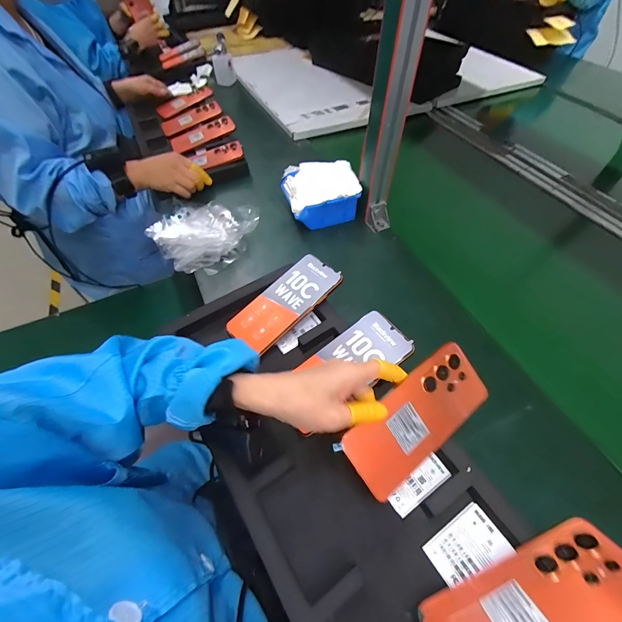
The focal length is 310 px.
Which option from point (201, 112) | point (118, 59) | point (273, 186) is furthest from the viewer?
point (118, 59)

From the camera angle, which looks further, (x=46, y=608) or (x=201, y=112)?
(x=201, y=112)

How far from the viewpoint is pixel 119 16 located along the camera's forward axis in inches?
39.43

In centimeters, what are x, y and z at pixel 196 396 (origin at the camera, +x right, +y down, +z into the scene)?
(-10.1, 7.6, 27.5)

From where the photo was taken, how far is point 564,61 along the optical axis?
44.11 inches

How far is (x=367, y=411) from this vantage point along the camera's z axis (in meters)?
0.293

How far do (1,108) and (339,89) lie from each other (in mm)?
878

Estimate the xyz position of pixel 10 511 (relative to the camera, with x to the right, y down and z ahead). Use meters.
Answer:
(-0.182, 0.121, 0.187)

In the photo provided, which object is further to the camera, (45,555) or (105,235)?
(105,235)

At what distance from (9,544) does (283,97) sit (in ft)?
3.741

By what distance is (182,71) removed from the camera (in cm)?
99.8

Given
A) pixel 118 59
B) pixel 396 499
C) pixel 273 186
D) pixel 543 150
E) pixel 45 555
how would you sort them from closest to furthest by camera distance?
1. pixel 45 555
2. pixel 396 499
3. pixel 273 186
4. pixel 118 59
5. pixel 543 150

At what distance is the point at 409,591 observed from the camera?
0.279m

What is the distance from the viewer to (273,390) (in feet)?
0.888

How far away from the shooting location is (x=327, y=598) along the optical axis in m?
0.265

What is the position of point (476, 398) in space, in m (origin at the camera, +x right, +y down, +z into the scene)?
(0.184, 0.097, 0.345)

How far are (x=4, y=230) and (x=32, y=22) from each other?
1.764 m

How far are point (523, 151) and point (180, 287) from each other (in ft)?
3.169

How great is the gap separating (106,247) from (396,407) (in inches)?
32.15

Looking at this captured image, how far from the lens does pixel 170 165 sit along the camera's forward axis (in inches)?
24.80

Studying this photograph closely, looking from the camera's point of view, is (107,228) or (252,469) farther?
(107,228)

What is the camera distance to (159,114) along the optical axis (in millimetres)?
879

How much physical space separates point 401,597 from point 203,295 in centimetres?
47.8
